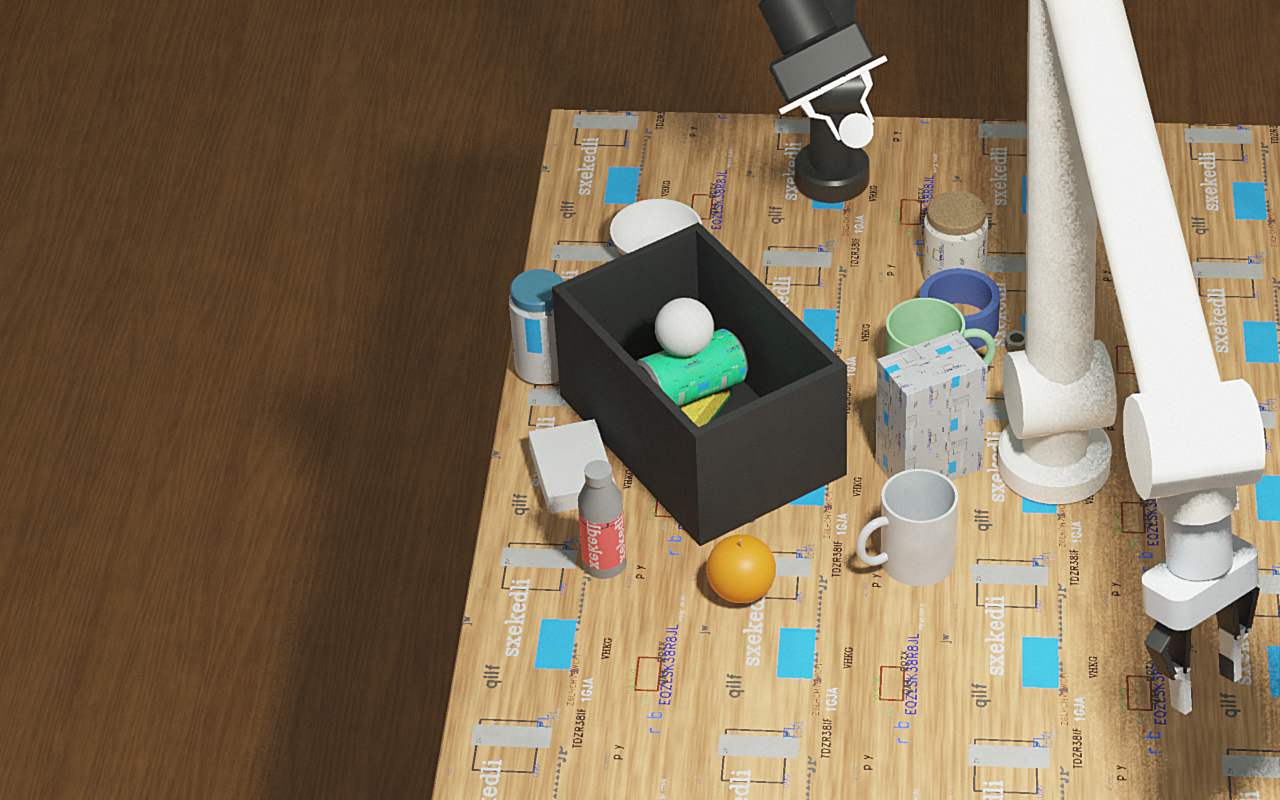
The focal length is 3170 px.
Which sits further from the lens, the cylinder at x=855, y=130 or the spot at pixel x=1209, y=378?
the cylinder at x=855, y=130
Work out which of the jar at x=955, y=233 and the spot at pixel x=1154, y=487 is closer to the camera.
the spot at pixel x=1154, y=487
What's the depth of the can at x=699, y=369 in this frame?
~3.60 metres
The box at x=931, y=408 — depth?
~3.50 metres
Report the depth value at the spot at pixel x=815, y=35.
~3.49 metres
If I'm looking through this camera, how far away is the spot at pixel x=597, y=389?
~3.61 metres
Find the depth of the spot at pixel x=353, y=427.
~4.60 metres
how far the jar at x=955, y=233 from the box at x=931, y=408
~0.34 metres
